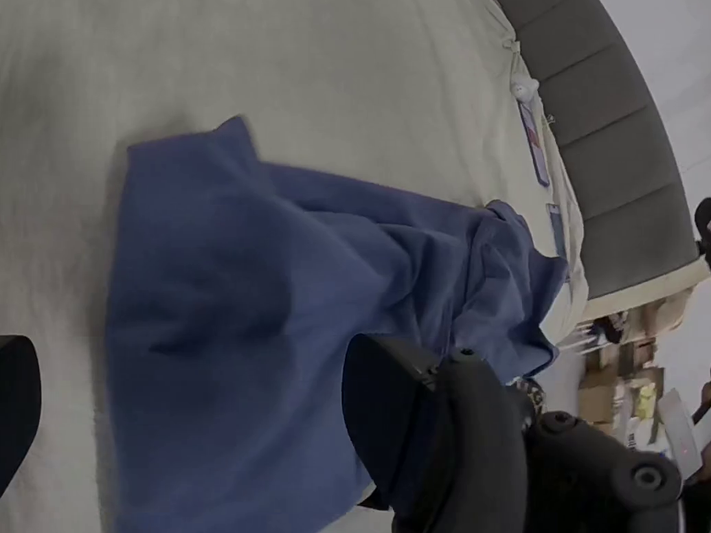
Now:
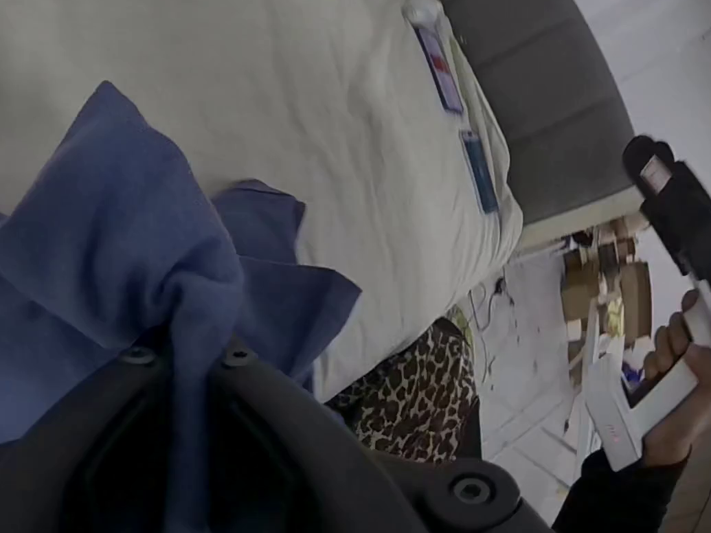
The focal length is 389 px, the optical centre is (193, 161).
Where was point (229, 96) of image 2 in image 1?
[423, 128]
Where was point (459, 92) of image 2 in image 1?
[547, 167]
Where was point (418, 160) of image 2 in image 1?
[524, 220]
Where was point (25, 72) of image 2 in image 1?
[293, 57]
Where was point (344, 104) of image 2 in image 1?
[483, 157]
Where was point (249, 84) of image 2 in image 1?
[433, 122]
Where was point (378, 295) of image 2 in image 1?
hidden
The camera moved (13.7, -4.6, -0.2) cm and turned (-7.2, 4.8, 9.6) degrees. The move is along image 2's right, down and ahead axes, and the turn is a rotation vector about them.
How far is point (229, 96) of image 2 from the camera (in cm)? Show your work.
Same point in image 1: (423, 128)
Lens distortion: too large to triangulate
Depth: about 31.6 cm
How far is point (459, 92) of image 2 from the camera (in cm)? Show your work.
Same point in image 1: (547, 167)
Lens distortion: too large to triangulate
Depth: about 61.5 cm
